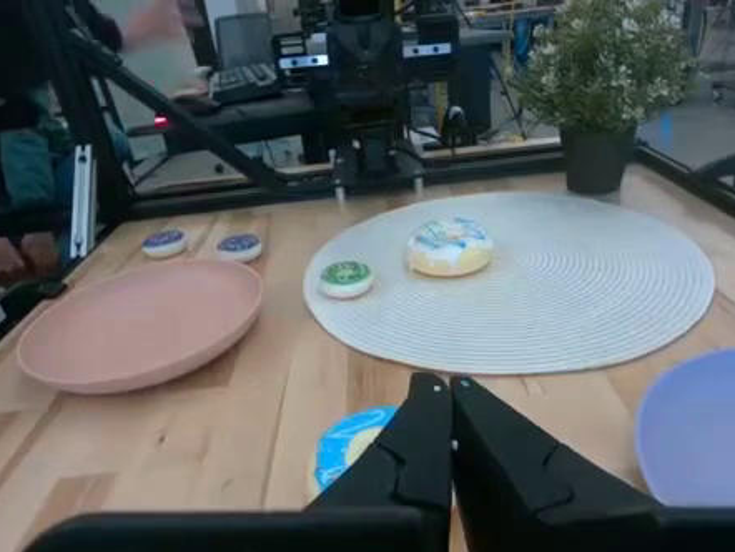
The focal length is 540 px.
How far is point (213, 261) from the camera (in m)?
0.532
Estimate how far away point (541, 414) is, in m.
0.336
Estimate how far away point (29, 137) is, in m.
0.723
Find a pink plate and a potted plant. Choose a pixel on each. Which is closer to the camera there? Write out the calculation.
Pink plate: pixel (137, 330), depth: about 47.0 cm
Potted plant: pixel (602, 77), depth: about 56.7 cm
Compare the depths: 47.0 < 56.7
Closer: pink plate
